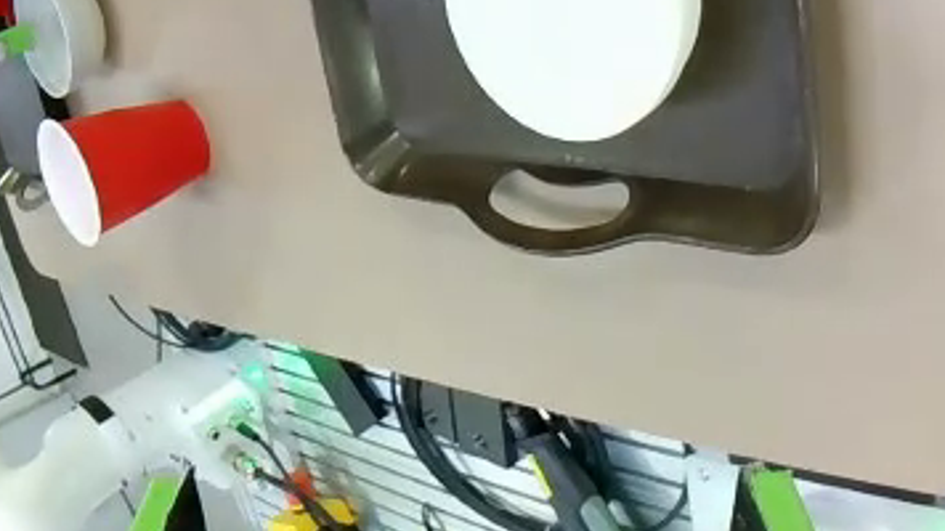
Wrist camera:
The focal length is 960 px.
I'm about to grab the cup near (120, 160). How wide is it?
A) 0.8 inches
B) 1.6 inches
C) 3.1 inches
C
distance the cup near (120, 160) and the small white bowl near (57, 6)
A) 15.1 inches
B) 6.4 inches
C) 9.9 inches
B
